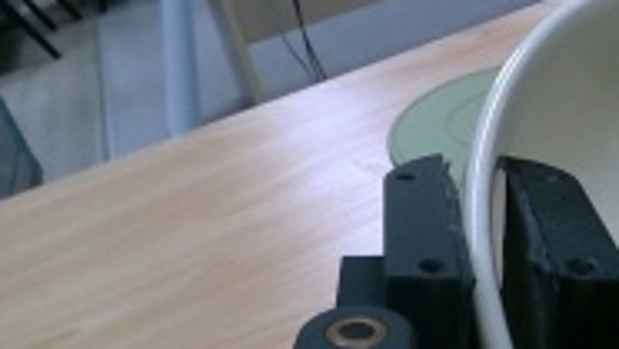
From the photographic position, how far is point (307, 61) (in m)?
1.76

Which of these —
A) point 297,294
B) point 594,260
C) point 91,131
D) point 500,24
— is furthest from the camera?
point 91,131

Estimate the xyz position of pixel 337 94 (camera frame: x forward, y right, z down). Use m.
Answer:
(0.548, 0.023, -0.060)

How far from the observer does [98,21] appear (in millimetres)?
3487

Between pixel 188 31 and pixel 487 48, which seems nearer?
pixel 487 48

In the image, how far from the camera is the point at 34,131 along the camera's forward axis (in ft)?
8.21

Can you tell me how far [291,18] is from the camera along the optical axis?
169.7 centimetres

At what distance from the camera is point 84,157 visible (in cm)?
220.5

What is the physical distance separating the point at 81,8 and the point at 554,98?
12.961 feet

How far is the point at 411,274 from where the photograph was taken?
7.6cm

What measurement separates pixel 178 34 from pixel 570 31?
5.751 feet

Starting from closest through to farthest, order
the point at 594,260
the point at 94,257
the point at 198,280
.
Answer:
the point at 594,260, the point at 198,280, the point at 94,257

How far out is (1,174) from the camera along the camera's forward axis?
1.75 m

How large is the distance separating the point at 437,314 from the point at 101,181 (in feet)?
1.59

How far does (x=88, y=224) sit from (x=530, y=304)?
0.44 metres

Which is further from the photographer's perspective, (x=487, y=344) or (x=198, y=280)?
(x=198, y=280)

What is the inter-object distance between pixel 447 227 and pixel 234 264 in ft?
1.05

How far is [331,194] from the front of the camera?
0.43 meters

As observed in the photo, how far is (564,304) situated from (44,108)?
276.9 centimetres

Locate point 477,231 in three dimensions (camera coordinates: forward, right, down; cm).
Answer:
(8.6, 2.0, 0.7)

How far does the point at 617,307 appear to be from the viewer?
7.0cm

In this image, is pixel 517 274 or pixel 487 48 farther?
pixel 487 48

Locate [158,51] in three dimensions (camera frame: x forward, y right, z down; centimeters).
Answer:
(288.2, -56.5, -47.2)
